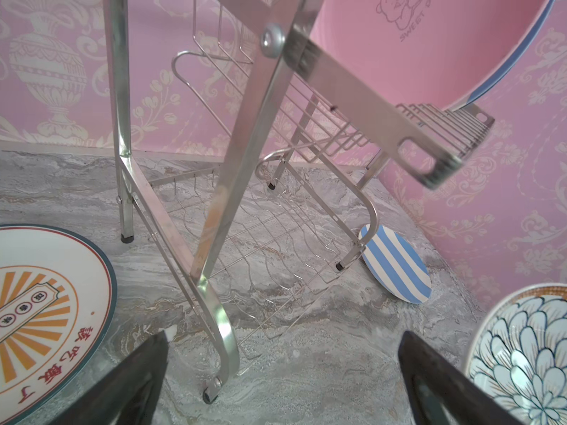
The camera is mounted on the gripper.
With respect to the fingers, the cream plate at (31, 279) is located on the left.
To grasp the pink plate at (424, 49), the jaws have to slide right.
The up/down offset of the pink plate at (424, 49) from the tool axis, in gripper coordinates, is 11 centimeters up.
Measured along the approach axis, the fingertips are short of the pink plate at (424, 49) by 13 centimeters.
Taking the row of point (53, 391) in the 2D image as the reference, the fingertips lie above it.
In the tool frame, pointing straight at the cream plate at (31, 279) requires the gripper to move down.
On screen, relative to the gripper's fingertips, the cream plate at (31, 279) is higher.
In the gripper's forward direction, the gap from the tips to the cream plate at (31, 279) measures 14 centimeters.
